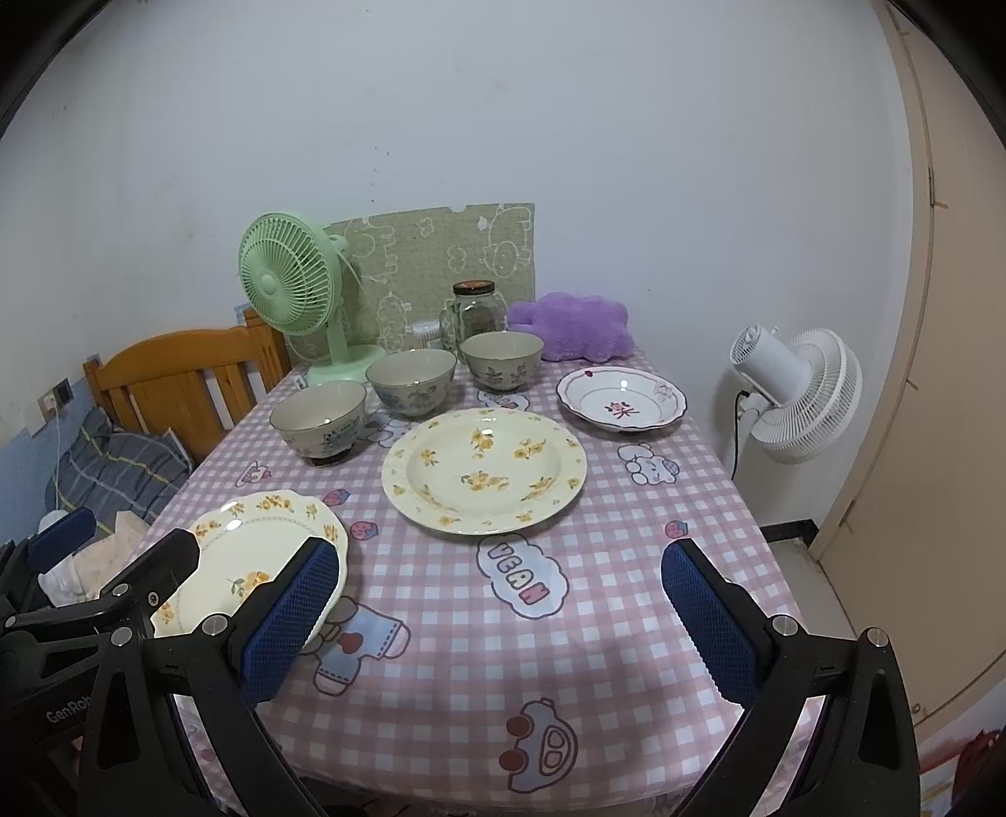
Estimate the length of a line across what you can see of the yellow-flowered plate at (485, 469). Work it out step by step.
Real size ≈ 20.2 cm
Edges: (381, 471), (587, 471)
Size in the image = 587 − 381 = 206 px
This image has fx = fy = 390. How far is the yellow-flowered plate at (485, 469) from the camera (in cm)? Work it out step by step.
Depth = focal length × real size / size in the image = 390 × 20.2 / 206 = 38.2 cm
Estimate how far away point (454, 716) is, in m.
0.202
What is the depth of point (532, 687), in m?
0.218
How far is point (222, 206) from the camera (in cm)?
57.7
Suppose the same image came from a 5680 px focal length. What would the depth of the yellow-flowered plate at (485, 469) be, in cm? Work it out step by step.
Depth = focal length × real size / size in the image = 5680 × 20.2 / 206 = 557.0 cm
